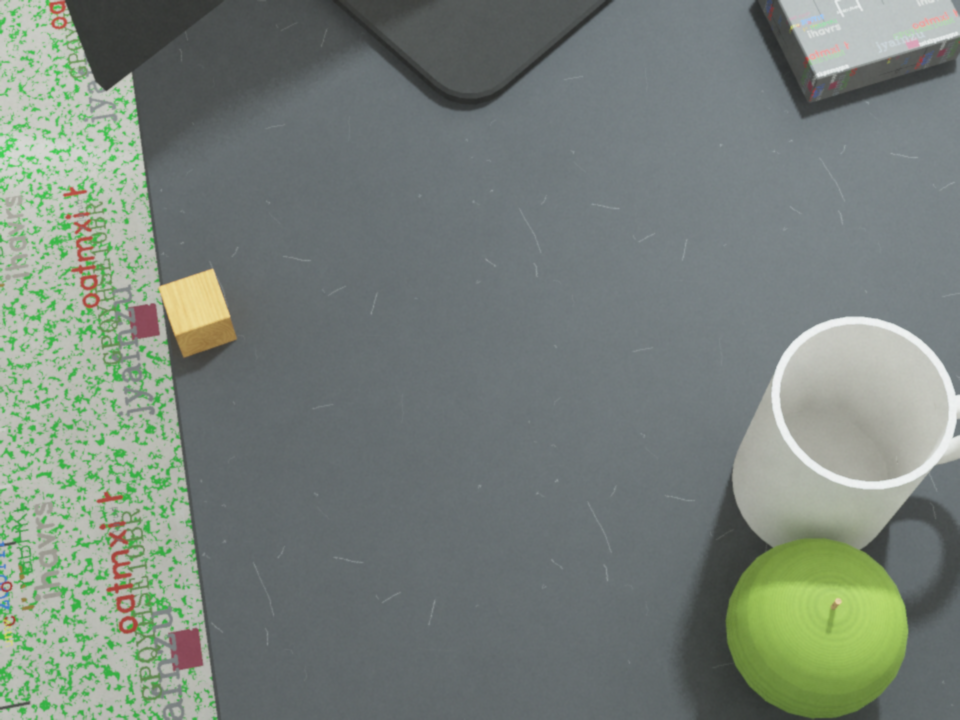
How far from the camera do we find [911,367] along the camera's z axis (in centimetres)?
72.4

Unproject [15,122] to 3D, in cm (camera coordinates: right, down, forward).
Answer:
(-48.3, -24.7, 169.2)

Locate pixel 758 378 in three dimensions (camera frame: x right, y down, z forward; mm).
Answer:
(140, 9, 819)

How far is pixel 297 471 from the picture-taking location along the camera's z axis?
798 mm

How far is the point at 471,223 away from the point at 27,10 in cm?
105.9

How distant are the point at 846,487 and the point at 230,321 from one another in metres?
0.310

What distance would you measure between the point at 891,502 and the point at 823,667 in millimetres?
78

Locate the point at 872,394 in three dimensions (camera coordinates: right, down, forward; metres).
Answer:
(0.185, 0.016, 0.769)

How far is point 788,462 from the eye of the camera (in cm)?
69.9

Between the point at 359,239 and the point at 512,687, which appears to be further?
the point at 359,239

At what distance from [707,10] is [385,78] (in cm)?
18.4

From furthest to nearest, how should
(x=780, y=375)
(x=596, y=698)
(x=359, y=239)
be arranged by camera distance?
(x=359, y=239)
(x=596, y=698)
(x=780, y=375)

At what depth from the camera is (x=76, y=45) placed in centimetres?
172.9

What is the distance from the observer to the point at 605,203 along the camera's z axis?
857 millimetres

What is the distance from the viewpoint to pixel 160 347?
1595mm

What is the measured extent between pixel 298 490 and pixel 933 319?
0.334m

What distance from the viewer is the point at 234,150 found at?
0.867 metres

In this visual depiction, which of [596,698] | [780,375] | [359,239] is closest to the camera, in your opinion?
[780,375]

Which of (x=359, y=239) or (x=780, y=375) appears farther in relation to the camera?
(x=359, y=239)

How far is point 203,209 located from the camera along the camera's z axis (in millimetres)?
853

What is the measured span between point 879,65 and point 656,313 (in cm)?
18.5

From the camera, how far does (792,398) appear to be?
0.788 m
